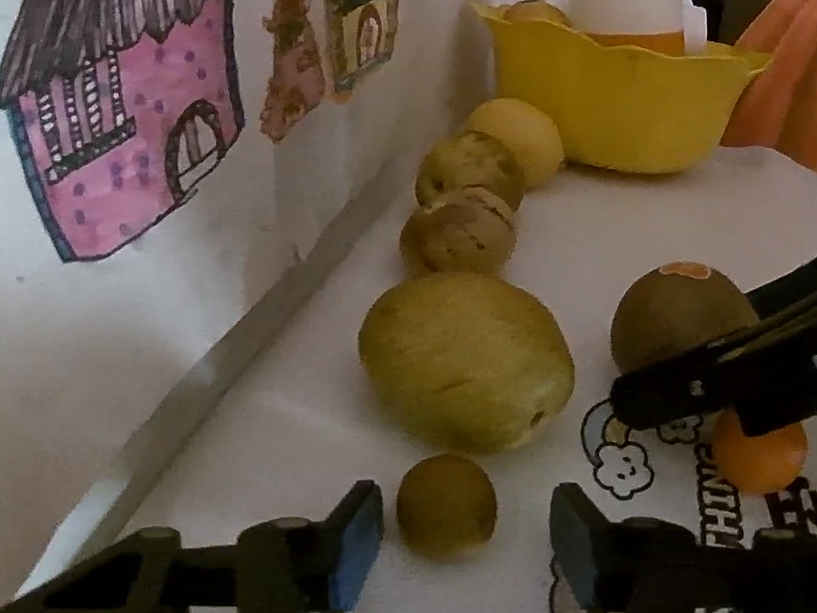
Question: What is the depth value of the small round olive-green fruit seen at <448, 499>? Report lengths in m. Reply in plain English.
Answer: In this image, the depth of the small round olive-green fruit seen at <448, 499> is roughly 0.151 m.

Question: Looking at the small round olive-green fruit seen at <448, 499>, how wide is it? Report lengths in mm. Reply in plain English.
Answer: The small round olive-green fruit seen at <448, 499> is approximately 26 mm in width.

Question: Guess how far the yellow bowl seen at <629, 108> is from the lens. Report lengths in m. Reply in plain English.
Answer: The camera is separated from the yellow bowl seen at <629, 108> by 0.354 m.

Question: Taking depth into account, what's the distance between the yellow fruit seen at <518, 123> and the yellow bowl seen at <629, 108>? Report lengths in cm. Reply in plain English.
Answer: The distance of the yellow fruit seen at <518, 123> from the yellow bowl seen at <629, 108> is about 7.3 cm.

